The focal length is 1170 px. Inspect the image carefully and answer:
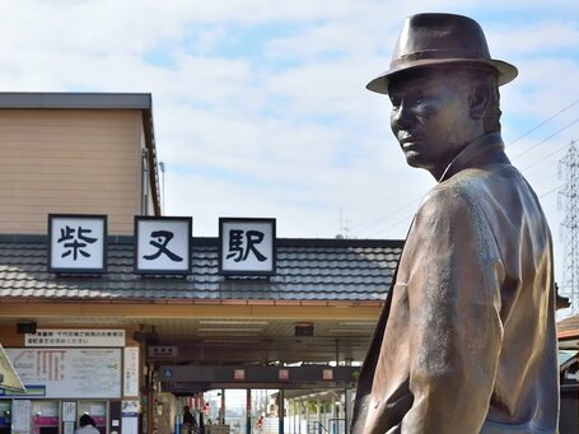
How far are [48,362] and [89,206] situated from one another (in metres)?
4.14

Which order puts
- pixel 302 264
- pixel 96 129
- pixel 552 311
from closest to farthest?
pixel 552 311
pixel 302 264
pixel 96 129

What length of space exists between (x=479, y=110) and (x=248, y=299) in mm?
14259

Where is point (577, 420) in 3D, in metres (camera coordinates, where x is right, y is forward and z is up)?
(4.54, 18.40, -3.21)

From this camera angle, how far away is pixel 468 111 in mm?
3196

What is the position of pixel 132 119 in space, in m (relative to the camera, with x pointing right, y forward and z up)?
(-2.94, 22.04, 1.84)

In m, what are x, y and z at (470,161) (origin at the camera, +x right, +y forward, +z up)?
(0.49, 3.18, 0.15)

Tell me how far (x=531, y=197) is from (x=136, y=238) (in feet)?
48.5

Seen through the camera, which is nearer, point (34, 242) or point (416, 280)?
point (416, 280)

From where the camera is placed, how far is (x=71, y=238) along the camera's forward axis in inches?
702

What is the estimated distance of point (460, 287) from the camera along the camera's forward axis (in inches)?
111

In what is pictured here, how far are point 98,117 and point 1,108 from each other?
5.87 feet

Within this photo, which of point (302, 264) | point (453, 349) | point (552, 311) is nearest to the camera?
point (453, 349)

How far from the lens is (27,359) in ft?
60.6

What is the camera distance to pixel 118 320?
724 inches

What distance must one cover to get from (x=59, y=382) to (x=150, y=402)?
5405 mm

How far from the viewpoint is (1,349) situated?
57.6 feet

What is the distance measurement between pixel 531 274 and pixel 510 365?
25 centimetres

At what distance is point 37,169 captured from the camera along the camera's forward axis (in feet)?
72.1

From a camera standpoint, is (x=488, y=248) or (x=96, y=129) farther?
(x=96, y=129)

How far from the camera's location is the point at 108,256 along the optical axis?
18.6 meters

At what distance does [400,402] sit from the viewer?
3003 mm

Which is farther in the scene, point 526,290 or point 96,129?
point 96,129
